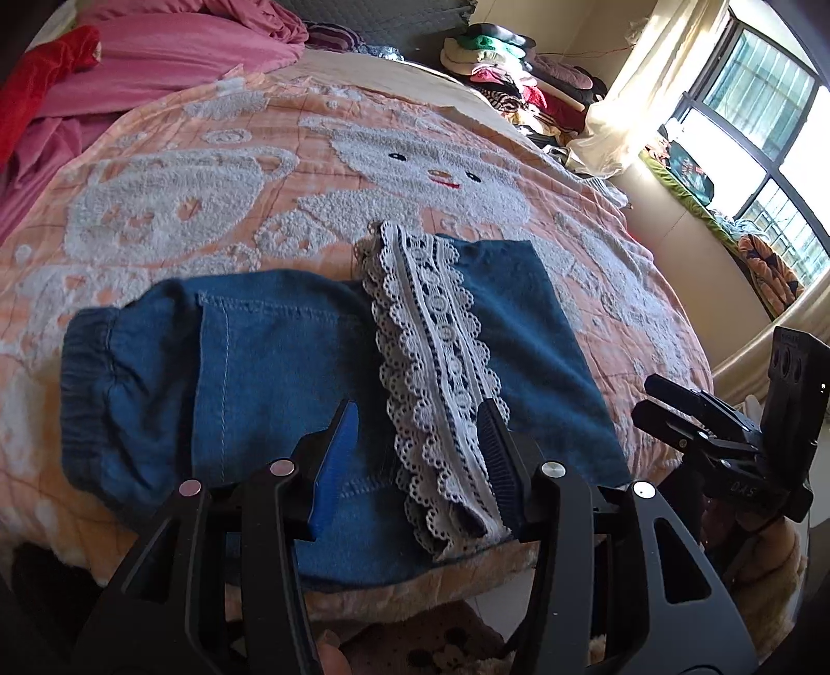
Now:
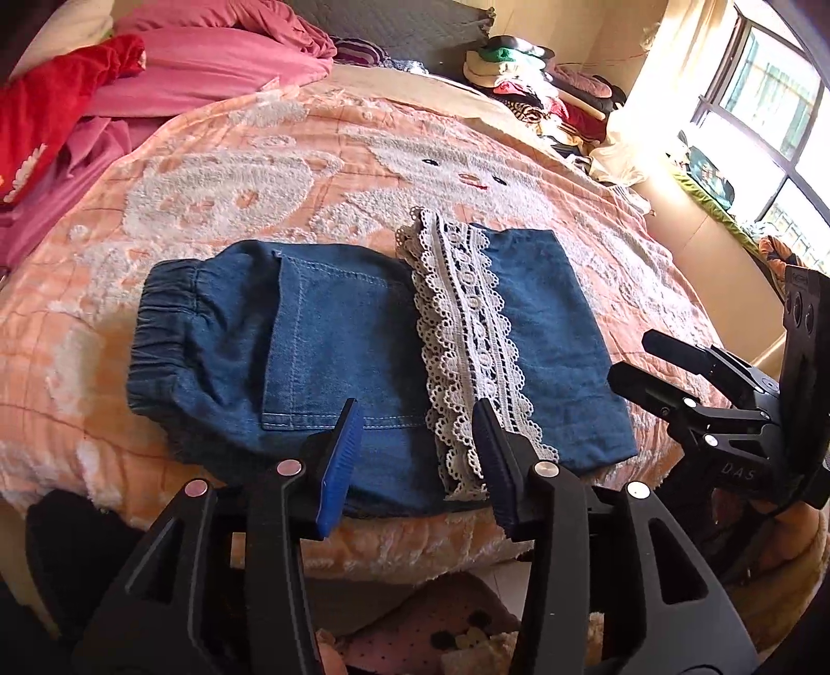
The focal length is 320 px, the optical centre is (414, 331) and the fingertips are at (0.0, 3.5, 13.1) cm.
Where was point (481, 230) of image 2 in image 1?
[449, 242]
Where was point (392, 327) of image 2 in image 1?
[347, 374]
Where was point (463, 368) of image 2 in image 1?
[439, 417]
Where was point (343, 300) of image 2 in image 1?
[283, 347]
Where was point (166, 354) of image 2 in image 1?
[91, 430]
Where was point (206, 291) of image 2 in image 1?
[121, 354]
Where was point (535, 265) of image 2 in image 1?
[512, 282]
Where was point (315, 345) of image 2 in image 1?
[249, 412]
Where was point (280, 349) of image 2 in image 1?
[205, 426]
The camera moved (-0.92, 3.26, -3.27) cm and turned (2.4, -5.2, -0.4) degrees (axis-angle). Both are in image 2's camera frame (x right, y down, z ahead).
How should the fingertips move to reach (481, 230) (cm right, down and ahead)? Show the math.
Same point in image 1: (449, 242)
Lens distortion: too large to triangulate
Depth ≈ 26.0 cm
Right of the camera ≈ 5.8 cm
Down from the camera ≈ -8.6 cm
Offset = (right, down, depth) − fingertips = (5.8, -8.6, 26.0) − (0.0, 3.5, 13.1) = (5.8, -12.1, 12.9) cm
Between the fingers? no
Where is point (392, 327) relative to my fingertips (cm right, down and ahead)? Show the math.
Same point in image 1: (347, 374)
Lens distortion: small
Corrected for the turn = (347, 374) rotated by (-2.4, 5.2, 0.4) degrees = (376, 387)
Shift in y = 387 − 327 = 60 px
Pixels from centre = 387 − 331 = 56 px
Depth = (focal length × move down − pixels from centre × move ahead) / shift = (320 × 3.26 − 56 × (-3.27)) / 60 = (1043.2 − (-183.12)) / 60 = 1226.32 / 60 = 20.4 cm
Right of the camera = (x − centre x) × depth / focal length = (392 − 414) × 20.4 / 320 = -1.4 cm
Down from the camera = (y − centre y) × depth / focal length = (327 − 331) × 20.4 / 320 = -0.3 cm
Offset = (right, down, depth) − fingertips = (-1.4, -0.3, 20.4) − (0.0, 3.5, 13.1) = (-1.4, -3.8, 7.3) cm
Between the fingers? no
